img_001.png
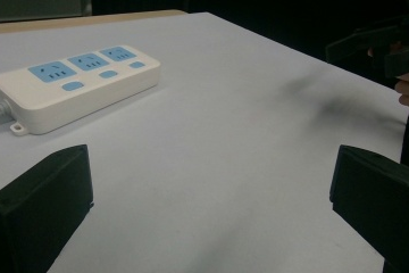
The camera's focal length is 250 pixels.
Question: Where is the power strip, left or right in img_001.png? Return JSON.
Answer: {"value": "left"}

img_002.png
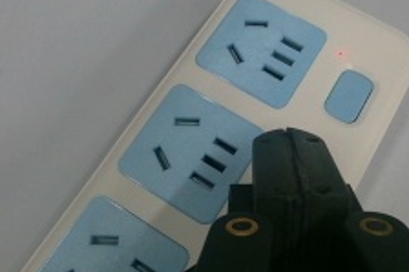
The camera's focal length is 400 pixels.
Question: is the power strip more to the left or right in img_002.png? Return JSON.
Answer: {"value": "right"}

